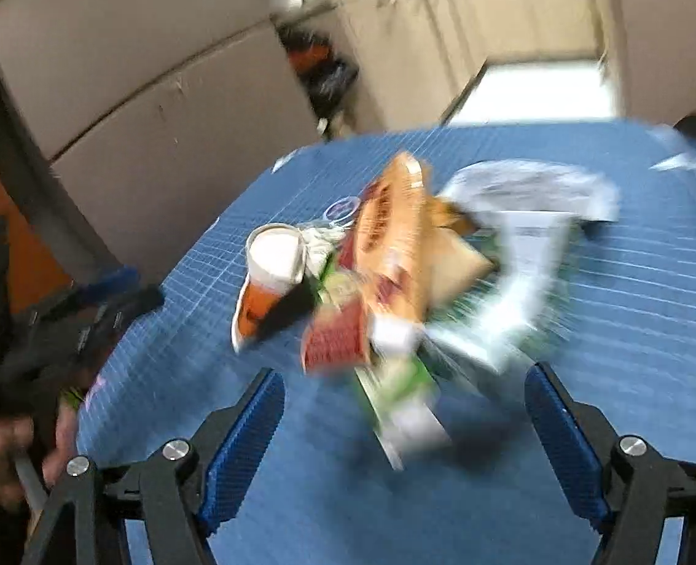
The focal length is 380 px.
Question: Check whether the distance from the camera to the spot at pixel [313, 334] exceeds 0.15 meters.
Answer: yes

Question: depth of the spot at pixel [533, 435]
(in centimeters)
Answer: 16.4 centimeters

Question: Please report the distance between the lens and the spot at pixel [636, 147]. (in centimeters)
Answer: 27.6 centimeters

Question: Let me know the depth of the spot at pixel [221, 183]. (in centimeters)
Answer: 71.2 centimeters

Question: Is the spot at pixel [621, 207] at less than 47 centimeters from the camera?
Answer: yes

